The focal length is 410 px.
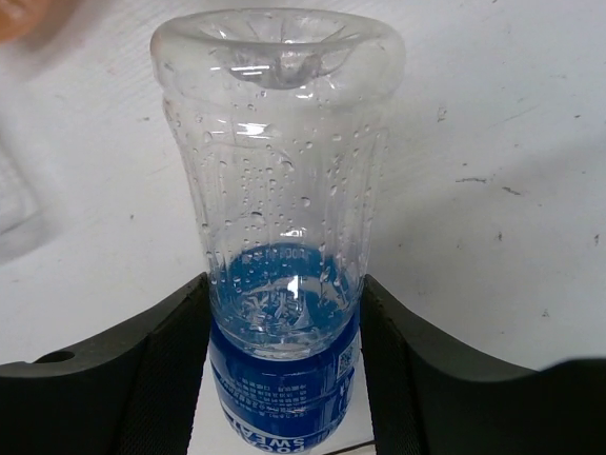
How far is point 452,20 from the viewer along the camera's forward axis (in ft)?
0.66

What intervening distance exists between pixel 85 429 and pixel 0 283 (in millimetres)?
271

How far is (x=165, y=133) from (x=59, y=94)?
65mm

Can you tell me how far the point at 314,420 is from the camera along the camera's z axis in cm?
13.8

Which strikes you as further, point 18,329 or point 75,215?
point 18,329

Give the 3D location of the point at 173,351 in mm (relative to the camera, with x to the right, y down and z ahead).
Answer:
(-32, 30, 99)

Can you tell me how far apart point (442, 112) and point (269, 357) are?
155 mm

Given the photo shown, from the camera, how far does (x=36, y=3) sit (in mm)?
198

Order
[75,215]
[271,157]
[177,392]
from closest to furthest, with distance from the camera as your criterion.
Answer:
[177,392], [271,157], [75,215]

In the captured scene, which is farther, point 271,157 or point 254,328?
point 271,157

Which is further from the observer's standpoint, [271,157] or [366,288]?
[271,157]

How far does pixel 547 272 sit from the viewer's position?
0.23 meters

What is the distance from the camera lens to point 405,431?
0.266 ft

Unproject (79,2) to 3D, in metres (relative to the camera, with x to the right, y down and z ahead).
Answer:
(-0.118, -0.119, 0.219)

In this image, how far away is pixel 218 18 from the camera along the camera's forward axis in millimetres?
214

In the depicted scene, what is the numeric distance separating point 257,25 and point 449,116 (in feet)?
0.36

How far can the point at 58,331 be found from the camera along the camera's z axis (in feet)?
0.91

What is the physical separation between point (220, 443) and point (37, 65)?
266mm

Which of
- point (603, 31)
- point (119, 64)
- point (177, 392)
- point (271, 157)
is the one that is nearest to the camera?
point (177, 392)

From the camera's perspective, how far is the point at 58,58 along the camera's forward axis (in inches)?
8.99

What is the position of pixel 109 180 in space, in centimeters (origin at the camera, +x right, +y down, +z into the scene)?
(-11.4, -2.8, 24.4)

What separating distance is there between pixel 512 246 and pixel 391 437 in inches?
6.72

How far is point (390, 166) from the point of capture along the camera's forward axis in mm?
224
